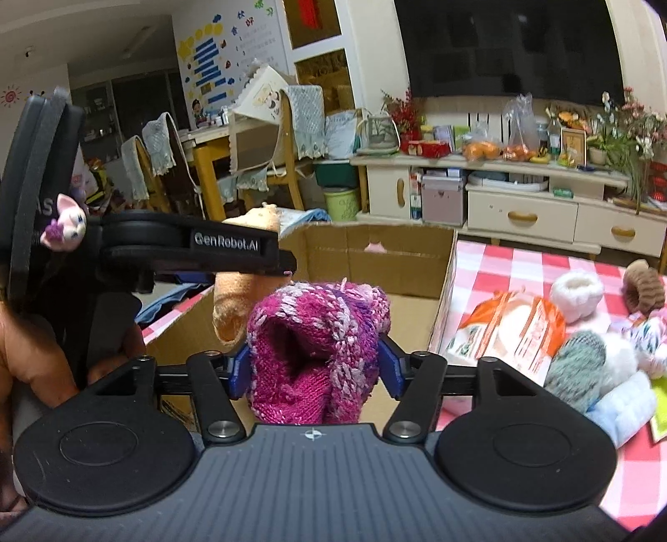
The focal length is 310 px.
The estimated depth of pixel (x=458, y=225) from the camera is 4.5 ft.
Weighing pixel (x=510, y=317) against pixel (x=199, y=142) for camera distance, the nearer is pixel (x=510, y=317).
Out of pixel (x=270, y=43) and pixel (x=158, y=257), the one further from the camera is pixel (x=270, y=43).
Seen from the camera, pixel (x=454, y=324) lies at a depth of 1.1 ft.
